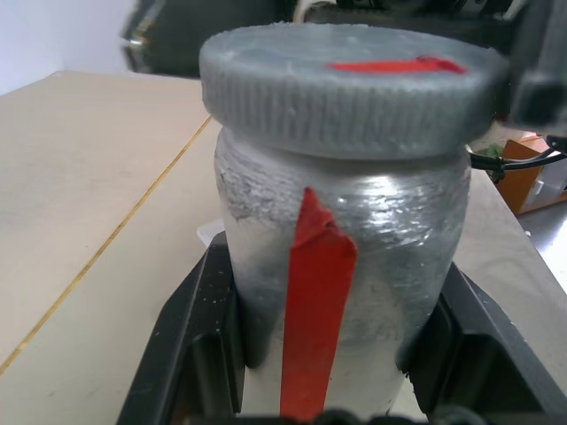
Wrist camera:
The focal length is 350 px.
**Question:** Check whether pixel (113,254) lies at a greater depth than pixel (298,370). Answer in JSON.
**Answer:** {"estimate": true}

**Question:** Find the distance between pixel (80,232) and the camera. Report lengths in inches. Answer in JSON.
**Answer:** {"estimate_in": 12.1}

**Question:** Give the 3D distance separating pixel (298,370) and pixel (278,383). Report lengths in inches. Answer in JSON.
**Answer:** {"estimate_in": 0.4}

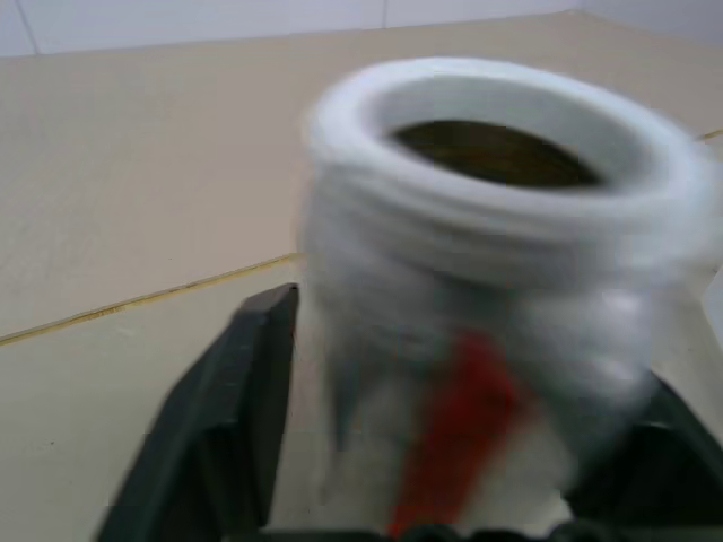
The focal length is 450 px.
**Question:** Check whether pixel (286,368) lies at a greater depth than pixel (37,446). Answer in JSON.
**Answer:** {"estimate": false}

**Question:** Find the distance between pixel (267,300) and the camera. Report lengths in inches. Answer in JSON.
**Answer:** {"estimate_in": 3.2}

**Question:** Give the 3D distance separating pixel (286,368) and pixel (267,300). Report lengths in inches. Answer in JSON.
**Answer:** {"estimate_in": 0.6}

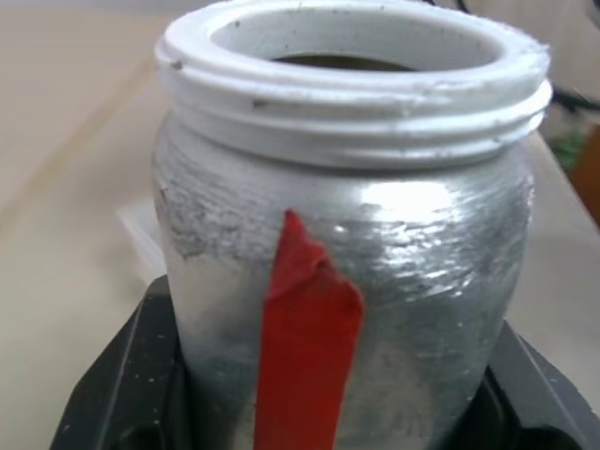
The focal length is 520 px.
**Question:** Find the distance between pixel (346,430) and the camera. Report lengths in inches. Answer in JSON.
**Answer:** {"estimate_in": 2.4}

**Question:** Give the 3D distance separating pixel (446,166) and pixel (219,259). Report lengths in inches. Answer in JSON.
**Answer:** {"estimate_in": 1.0}

